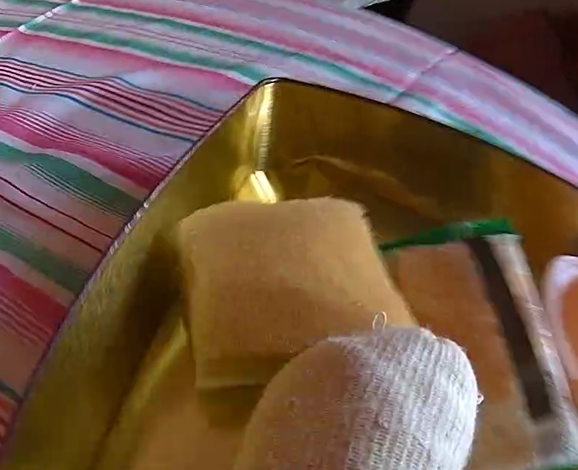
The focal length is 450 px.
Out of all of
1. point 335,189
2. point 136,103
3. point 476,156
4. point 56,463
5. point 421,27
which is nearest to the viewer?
point 56,463

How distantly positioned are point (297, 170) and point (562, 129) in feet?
0.822

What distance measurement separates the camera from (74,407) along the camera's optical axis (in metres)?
0.106

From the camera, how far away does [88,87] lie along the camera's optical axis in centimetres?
25.6

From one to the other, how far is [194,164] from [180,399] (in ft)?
0.256

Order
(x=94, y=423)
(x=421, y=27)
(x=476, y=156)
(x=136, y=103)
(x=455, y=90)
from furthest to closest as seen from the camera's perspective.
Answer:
1. (x=421, y=27)
2. (x=455, y=90)
3. (x=136, y=103)
4. (x=476, y=156)
5. (x=94, y=423)

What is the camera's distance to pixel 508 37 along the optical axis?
632 mm

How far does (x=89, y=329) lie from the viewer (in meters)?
0.109

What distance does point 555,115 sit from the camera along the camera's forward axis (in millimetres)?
338

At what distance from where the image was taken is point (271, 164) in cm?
21.3

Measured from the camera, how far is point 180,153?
0.220m

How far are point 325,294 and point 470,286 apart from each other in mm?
53

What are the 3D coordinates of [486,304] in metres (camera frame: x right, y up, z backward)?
(0.065, -0.021, -0.137)

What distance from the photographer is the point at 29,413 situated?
84 mm

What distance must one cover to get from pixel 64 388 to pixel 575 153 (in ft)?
1.177

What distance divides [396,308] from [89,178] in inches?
6.12

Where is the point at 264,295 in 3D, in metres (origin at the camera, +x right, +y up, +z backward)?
(-0.007, -0.017, -0.126)

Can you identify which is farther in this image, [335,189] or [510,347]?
[335,189]

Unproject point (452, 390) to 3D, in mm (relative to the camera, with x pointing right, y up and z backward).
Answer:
(37, -34, -93)

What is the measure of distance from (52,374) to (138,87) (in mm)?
210

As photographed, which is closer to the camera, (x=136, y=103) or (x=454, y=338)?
(x=454, y=338)

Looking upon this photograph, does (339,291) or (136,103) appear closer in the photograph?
(339,291)

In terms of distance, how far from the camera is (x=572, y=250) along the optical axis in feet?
0.631
